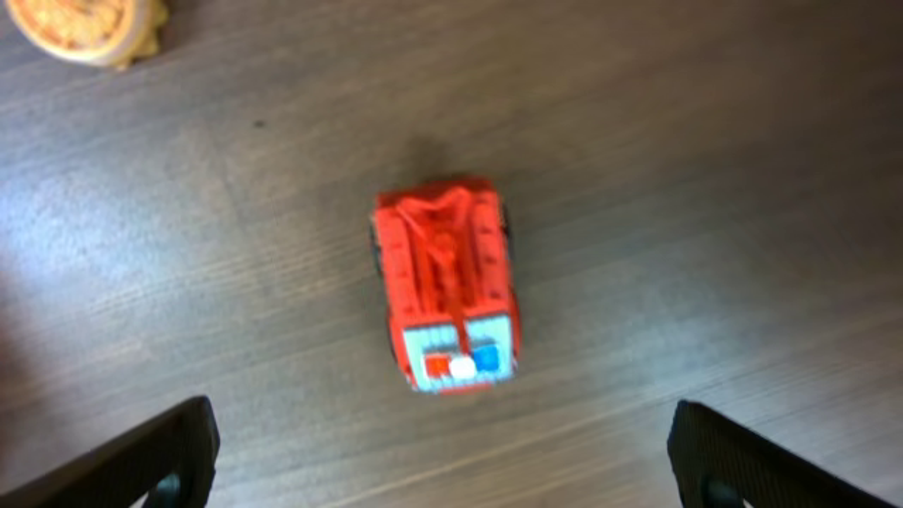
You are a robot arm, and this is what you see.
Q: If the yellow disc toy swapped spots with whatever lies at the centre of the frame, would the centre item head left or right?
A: Left.
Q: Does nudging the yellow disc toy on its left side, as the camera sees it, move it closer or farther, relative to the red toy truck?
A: Closer.
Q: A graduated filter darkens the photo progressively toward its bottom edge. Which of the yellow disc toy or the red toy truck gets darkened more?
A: The red toy truck.
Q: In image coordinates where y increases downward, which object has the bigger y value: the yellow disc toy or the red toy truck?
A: The red toy truck.
